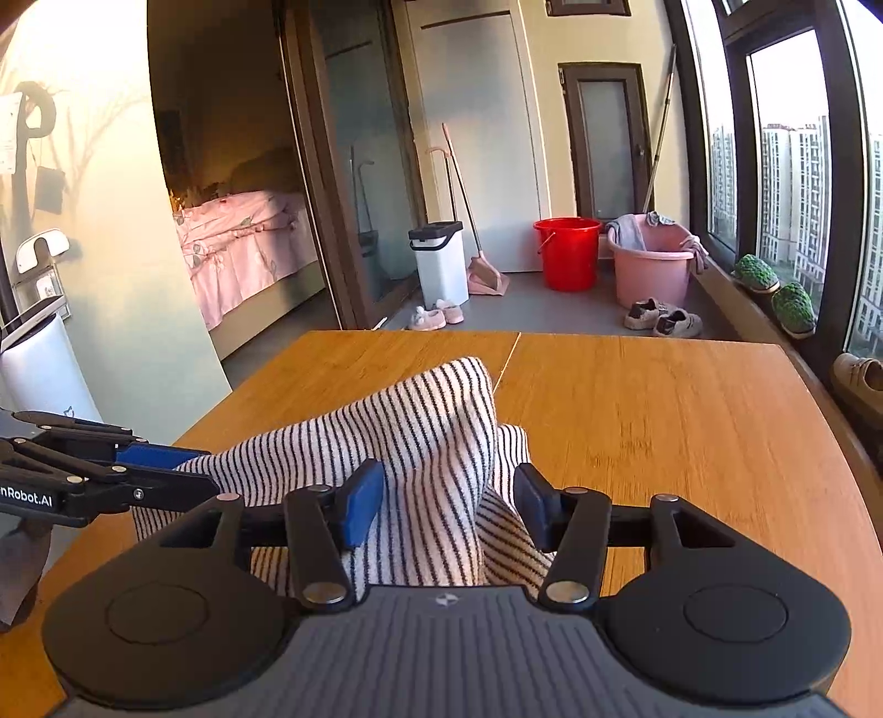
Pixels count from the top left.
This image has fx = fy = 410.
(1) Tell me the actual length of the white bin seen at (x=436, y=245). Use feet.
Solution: 1.2 feet
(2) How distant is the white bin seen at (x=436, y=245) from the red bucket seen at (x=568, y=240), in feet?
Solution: 2.0 feet
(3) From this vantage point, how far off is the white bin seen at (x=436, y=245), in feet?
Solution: 5.7 feet
